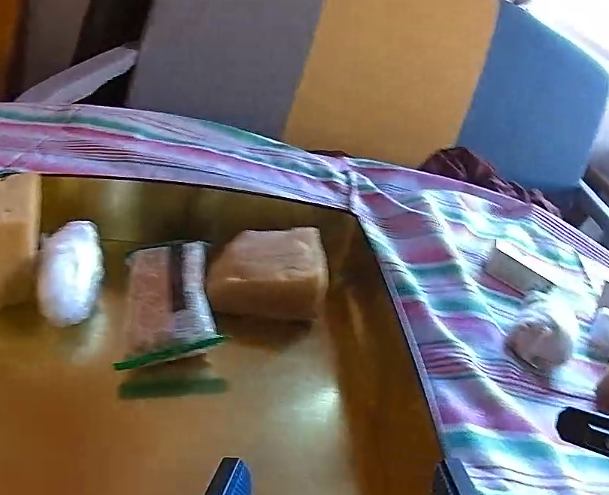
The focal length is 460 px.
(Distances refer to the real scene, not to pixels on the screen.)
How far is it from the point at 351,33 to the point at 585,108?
2.017 ft

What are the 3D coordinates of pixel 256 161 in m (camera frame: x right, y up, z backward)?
(-0.052, 0.095, -0.501)

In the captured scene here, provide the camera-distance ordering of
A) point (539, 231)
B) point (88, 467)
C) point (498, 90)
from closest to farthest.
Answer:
1. point (88, 467)
2. point (539, 231)
3. point (498, 90)

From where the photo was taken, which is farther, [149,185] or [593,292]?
[593,292]

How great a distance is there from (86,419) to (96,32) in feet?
3.506

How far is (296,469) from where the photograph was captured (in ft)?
0.683

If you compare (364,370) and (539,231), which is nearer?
(364,370)

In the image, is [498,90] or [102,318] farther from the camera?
[498,90]

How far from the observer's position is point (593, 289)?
0.510m

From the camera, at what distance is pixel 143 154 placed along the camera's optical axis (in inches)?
17.64

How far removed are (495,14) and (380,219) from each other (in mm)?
802

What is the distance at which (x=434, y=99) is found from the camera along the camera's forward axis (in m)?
0.989

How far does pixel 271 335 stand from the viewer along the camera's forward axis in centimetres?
28.2

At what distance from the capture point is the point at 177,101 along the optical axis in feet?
3.258

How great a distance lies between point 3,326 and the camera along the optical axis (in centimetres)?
23.3

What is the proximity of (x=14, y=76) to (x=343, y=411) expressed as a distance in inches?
55.97

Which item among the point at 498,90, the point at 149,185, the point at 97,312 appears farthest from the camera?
the point at 498,90

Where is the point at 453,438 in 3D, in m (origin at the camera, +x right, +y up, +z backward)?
(0.089, -0.111, -0.247)

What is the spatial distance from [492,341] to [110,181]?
0.306 metres

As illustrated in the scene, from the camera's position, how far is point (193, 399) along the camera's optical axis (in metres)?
0.229

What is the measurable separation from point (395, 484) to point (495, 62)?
1.026 m

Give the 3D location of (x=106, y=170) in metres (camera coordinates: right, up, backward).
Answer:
(-0.189, 0.081, -0.414)

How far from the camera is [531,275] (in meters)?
0.421
